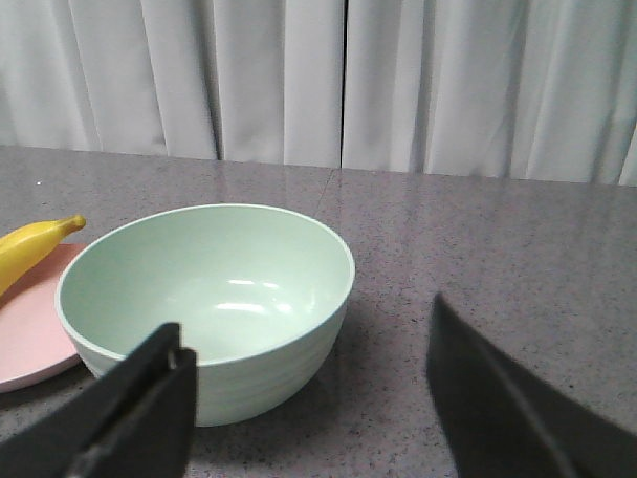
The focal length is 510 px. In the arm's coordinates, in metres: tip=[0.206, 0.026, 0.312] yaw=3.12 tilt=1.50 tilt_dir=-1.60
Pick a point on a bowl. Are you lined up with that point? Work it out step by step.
Bowl: pixel (254, 279)
Going straight down, the gripper lands: below the picture
Error right in the picture ≈ -0.048 m
Error up in the picture ≈ 0.288 m
Picture right, in the arm's axes = (cos(yaw), sin(yaw)) = (cos(3.12), sin(3.12)) = (-1.000, 0.022)
Picture up, in the arm's axes = (-sin(yaw), cos(yaw)) = (-0.022, -1.000)
Move = error right · picture right + error up · picture up = -0.048 · (-1.000, 0.022) + 0.288 · (-0.022, -1.000) = (0.042, -0.289) m
Target = tip + move = (0.206, 0.026) + (0.042, -0.289) = (0.248, -0.263) m
Length of the move = √(0.042² + (-0.289)²) = 0.292 m
Lined up (within 0.02 m)? 0.292 ≥ 0.02, so no
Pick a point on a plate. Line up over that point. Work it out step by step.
Plate: pixel (19, 347)
Going straight down, the gripper lands: below the picture
Error right in the picture ≈ -0.236 m
Error up in the picture ≈ 0.245 m
Picture right, in the arm's axes = (cos(yaw), sin(yaw)) = (cos(3.12), sin(3.12)) = (-1.000, 0.022)
Picture up, in the arm's axes = (-sin(yaw), cos(yaw)) = (-0.022, -1.000)
Move = error right · picture right + error up · picture up = -0.236 · (-1.000, 0.022) + 0.245 · (-0.022, -1.000) = (0.231, -0.250) m
Target = tip + move = (0.206, 0.026) + (0.231, -0.250) = (0.437, -0.224) m
Length of the move = √(0.231² + (-0.250)²) = 0.340 m
Lined up before the move (within 0.02 m)? 0.340 ≥ 0.02, so no
